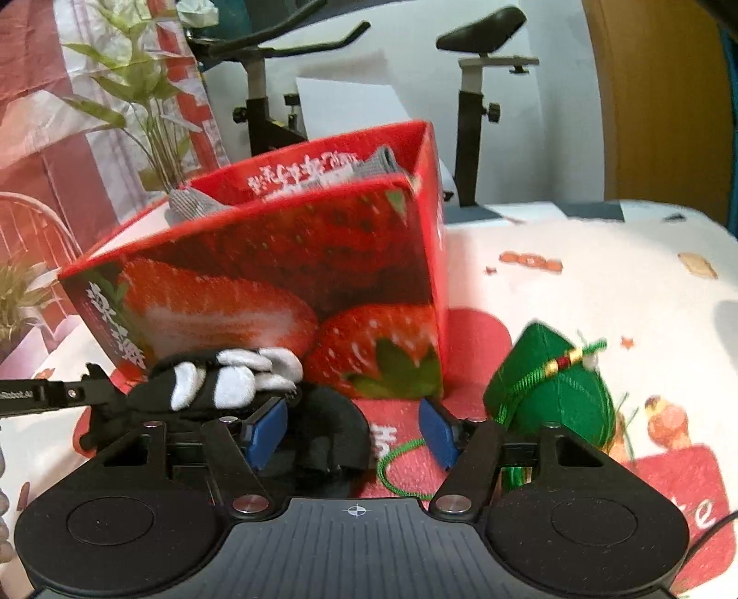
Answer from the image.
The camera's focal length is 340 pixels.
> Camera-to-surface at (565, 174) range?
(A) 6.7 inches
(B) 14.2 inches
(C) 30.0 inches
C
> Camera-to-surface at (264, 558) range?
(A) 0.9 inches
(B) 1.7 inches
B
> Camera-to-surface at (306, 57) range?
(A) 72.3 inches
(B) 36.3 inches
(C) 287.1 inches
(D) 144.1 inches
B
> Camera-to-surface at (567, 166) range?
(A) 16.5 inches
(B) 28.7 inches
B
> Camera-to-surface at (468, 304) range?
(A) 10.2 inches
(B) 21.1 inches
A
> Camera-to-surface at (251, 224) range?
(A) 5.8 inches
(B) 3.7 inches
A
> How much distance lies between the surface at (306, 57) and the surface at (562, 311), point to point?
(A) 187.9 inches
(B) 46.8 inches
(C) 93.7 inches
B
